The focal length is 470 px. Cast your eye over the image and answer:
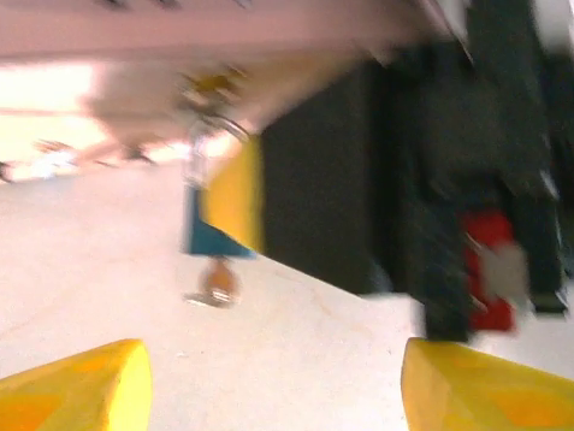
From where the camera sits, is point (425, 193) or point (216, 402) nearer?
point (425, 193)

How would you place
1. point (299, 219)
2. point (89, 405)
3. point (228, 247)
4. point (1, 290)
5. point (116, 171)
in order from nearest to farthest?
point (89, 405), point (299, 219), point (228, 247), point (1, 290), point (116, 171)

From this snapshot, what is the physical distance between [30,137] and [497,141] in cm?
14.2

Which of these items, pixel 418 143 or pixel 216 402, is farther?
pixel 216 402

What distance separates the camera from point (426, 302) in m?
0.094

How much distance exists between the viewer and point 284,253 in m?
0.123

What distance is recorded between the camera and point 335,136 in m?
0.115

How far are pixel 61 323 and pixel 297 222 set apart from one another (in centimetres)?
11.4

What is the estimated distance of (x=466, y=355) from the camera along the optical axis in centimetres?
8.3

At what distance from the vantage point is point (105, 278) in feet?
0.619

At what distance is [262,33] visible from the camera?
0.452 ft

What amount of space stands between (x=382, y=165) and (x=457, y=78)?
0.025 m

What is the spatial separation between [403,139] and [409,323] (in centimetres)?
13.3

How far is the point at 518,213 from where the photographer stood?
0.087 metres

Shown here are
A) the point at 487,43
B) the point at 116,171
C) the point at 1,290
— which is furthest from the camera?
the point at 116,171

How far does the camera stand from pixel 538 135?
0.278ft

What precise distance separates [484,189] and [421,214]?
1.3 cm

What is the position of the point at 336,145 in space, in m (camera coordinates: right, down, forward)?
(0.012, -0.017, 0.114)

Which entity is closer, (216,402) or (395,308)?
(216,402)

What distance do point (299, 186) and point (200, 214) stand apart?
47mm

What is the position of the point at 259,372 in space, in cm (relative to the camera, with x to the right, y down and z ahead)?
(-1.1, 6.4, 19.6)

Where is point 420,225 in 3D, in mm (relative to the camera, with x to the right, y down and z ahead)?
(27, 2, 97)

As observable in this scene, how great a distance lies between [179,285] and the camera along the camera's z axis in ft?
0.645
